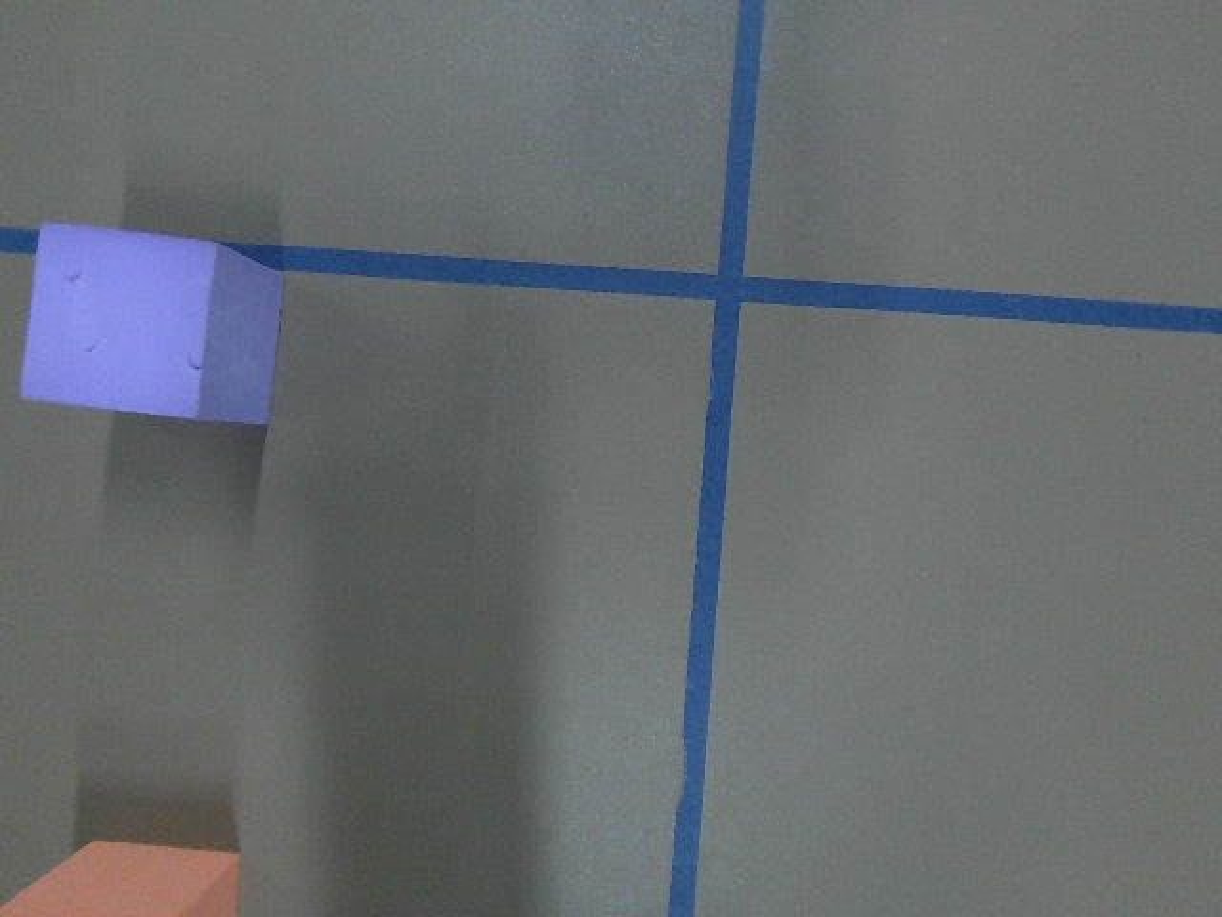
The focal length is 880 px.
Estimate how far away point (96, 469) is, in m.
0.356
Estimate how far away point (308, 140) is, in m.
0.357
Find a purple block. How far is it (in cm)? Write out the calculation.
Location: (151, 321)
Edges: (143, 414), (164, 236)
Size in pixels = sqrt((164 - 143)^2 + (414 - 236)^2) = 179 px
Physical size ≈ 6.0 cm
Distance = focal length * physical size / size in pixels = 880 * 6.0 / 179 = 29.5 cm
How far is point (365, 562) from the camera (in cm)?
35.6
